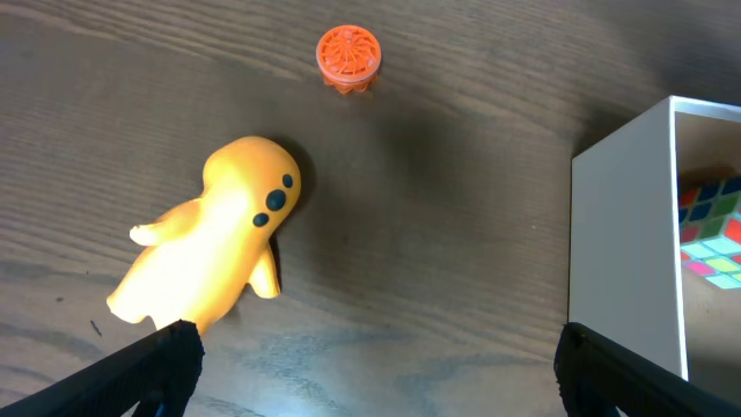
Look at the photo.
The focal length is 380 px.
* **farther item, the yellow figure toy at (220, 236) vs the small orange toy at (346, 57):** The small orange toy
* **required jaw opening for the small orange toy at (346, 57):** 5 cm
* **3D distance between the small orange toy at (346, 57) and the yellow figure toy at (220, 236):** 17 cm
